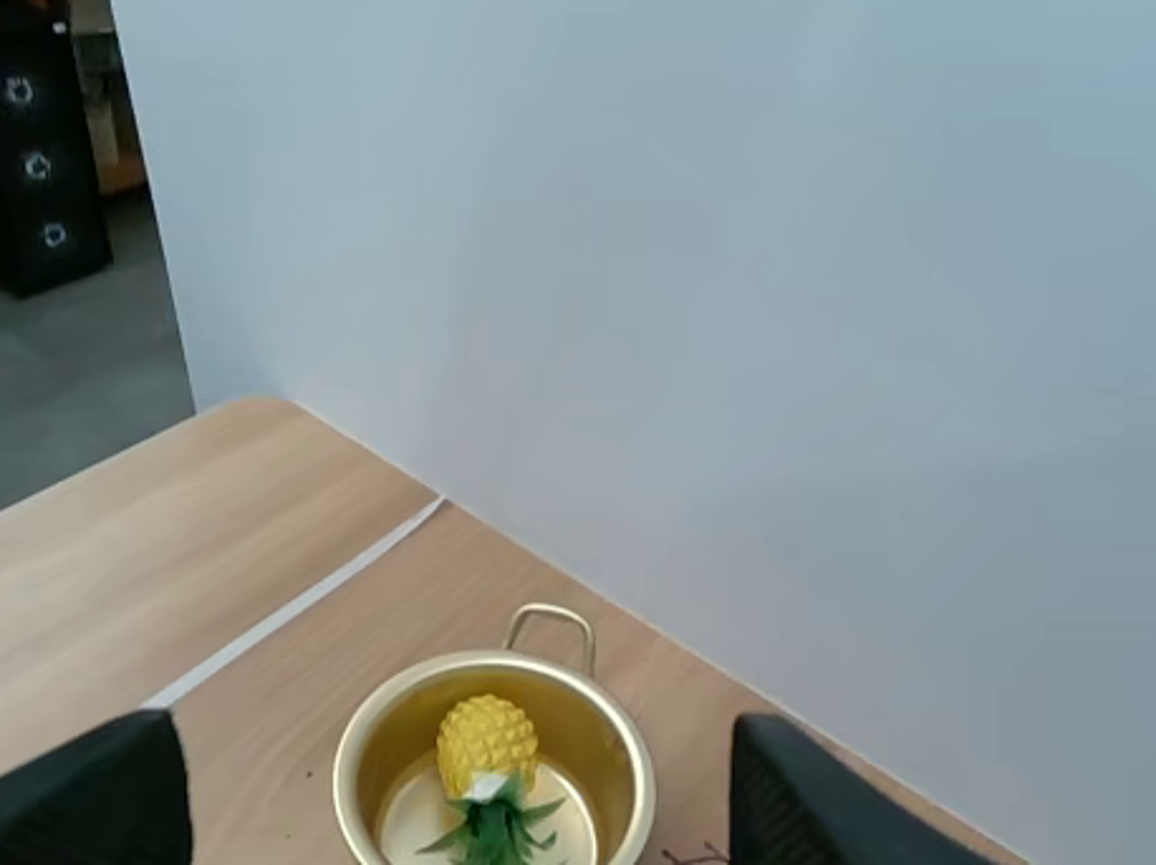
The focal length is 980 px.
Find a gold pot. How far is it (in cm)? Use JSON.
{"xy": [392, 808], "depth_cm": 55.5}
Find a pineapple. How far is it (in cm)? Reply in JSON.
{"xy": [488, 735], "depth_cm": 53.4}
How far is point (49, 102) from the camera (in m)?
2.14
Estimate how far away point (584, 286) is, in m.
0.57
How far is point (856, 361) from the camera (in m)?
0.49
